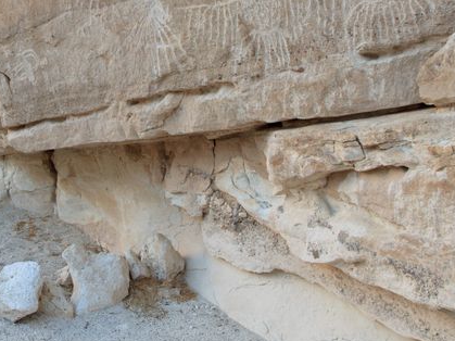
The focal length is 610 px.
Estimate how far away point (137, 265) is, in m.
3.492
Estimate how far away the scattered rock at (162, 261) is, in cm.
349.2
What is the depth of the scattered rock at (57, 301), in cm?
321.7
